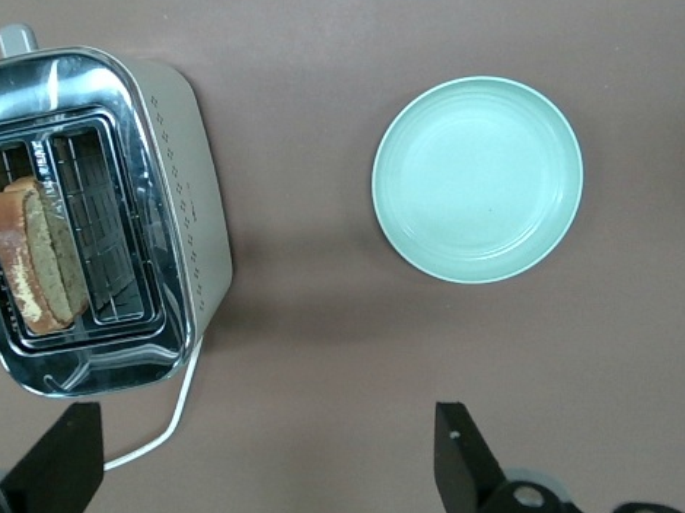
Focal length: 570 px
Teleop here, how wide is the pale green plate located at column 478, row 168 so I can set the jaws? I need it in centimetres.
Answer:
19.8 cm
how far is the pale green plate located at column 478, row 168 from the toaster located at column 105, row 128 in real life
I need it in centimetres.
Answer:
34.7 cm
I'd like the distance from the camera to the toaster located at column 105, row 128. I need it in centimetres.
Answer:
37.9 cm
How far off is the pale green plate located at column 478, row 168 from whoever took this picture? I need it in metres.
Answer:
0.548 m
